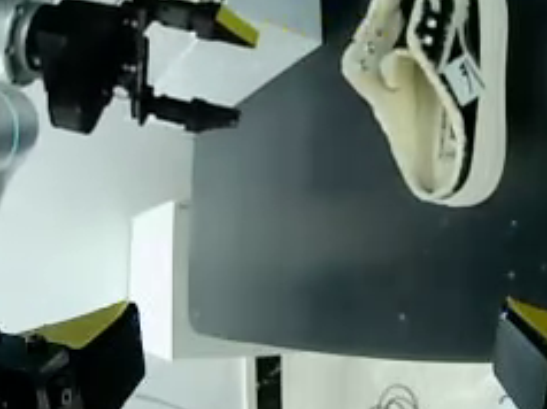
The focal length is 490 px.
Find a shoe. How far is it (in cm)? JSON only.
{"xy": [424, 60], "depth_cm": 35.4}
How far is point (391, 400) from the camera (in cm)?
133.0
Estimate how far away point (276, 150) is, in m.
0.659
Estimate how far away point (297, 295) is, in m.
0.563
